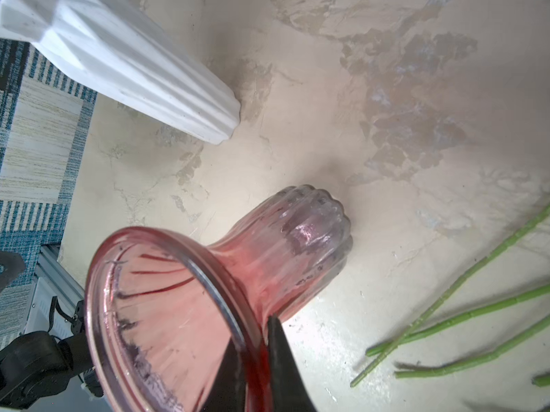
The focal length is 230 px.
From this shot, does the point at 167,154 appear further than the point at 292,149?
Yes

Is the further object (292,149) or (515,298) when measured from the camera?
(292,149)

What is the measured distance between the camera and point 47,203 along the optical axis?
531 mm

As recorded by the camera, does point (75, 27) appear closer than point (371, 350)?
Yes

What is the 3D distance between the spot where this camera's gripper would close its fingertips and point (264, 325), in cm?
0.8

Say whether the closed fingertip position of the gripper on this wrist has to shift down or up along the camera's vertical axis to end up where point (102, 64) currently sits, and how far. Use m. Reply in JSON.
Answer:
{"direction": "up", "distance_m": 0.156}

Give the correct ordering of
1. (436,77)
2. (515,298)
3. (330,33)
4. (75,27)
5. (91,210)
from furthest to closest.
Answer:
(91,210) > (330,33) > (436,77) > (515,298) > (75,27)

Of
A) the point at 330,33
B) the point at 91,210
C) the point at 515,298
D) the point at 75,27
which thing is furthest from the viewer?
the point at 91,210

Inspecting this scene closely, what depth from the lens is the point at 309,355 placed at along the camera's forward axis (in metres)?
0.28

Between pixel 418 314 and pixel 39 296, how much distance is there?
2.628 ft

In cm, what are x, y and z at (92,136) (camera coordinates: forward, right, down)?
(48.6, -40.8, -14.5)

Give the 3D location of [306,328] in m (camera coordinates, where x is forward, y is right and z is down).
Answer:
(0.288, 0.037, 0.140)

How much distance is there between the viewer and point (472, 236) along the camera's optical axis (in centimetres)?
23.4

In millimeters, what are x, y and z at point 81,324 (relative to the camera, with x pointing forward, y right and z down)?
(441, -393, 225)

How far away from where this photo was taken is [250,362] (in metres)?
0.07

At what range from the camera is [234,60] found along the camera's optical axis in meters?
0.35

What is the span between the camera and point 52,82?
46.7 centimetres

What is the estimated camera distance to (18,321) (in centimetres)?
55.7

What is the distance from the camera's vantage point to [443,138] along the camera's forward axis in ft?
0.81

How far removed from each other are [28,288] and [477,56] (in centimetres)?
95.6

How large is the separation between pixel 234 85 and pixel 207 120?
0.09 meters

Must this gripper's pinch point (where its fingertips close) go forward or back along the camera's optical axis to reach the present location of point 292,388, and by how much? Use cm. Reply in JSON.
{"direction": "back", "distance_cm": 3.2}

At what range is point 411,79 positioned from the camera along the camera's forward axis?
0.848 ft

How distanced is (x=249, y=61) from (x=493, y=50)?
27.1 centimetres

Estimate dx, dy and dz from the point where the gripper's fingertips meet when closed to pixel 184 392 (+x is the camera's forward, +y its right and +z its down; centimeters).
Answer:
(1.7, -3.6, 3.7)

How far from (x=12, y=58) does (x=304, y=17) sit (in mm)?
557
